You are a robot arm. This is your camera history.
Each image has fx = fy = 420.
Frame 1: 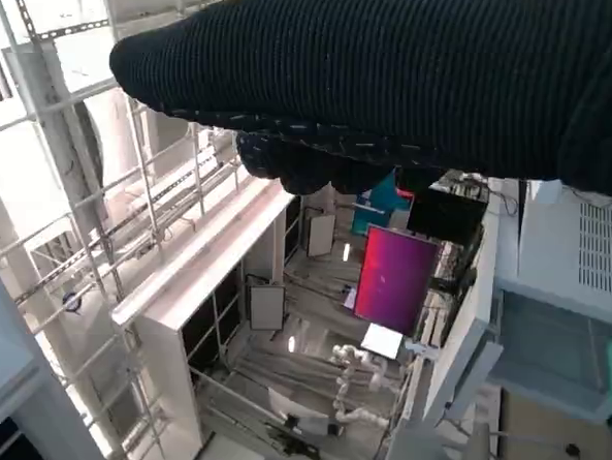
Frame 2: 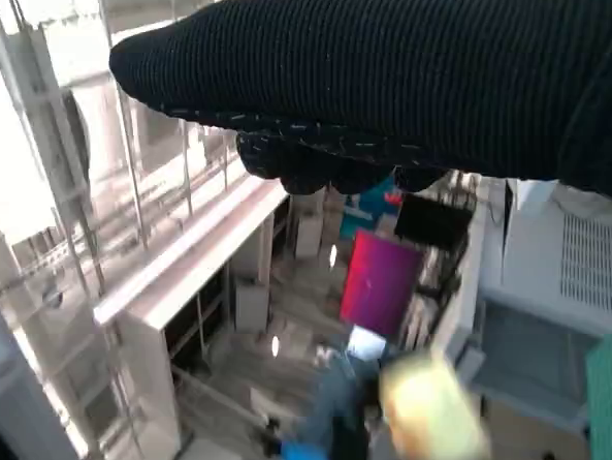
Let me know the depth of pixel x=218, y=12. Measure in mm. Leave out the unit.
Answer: 69
